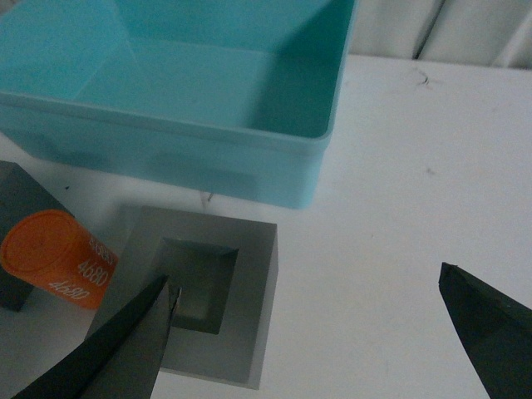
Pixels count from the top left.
1. Which side of the image centre has room free of the orange cylinder at (48, 251), left or right? Format: JSON
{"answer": "right"}
2. If this photo were rotated 360 degrees, which side would the orange cylinder at (48, 251) be on, right or left? Format: JSON
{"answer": "left"}
